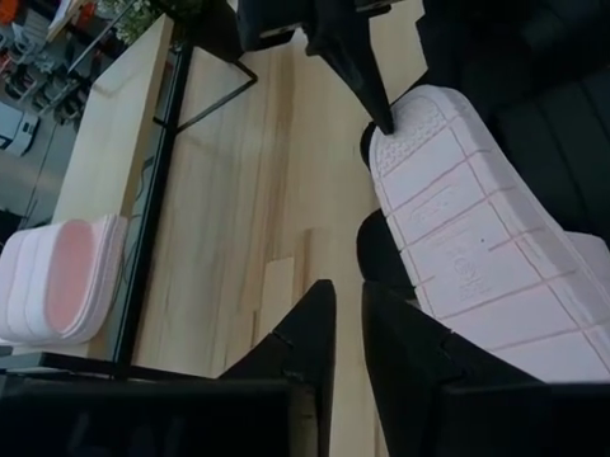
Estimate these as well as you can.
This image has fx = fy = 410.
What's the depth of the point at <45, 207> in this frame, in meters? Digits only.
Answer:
4.101
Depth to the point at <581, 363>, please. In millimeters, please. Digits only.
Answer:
189
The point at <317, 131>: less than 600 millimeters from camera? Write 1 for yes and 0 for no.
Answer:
1
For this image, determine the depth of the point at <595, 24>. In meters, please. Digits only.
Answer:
0.261
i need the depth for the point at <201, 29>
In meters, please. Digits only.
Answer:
0.588
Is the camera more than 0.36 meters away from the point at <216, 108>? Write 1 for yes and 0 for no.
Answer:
1
